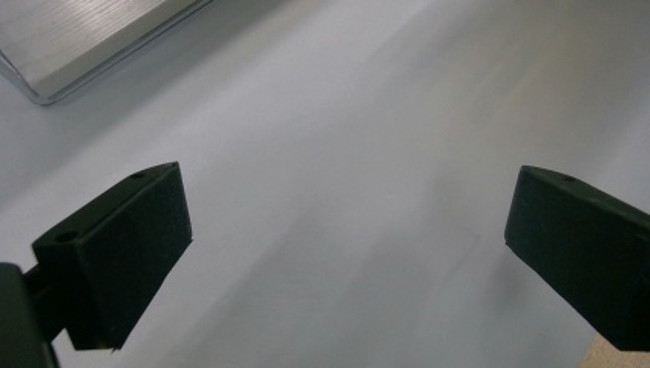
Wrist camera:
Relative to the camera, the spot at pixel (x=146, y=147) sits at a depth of 16 cm.
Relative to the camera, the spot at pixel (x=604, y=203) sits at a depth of 7 cm.
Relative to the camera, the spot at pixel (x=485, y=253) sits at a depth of 12 cm.
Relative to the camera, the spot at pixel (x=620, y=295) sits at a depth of 6 cm.
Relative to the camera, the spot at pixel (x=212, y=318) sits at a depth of 12 cm.
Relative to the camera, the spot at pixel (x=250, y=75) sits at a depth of 18 cm.
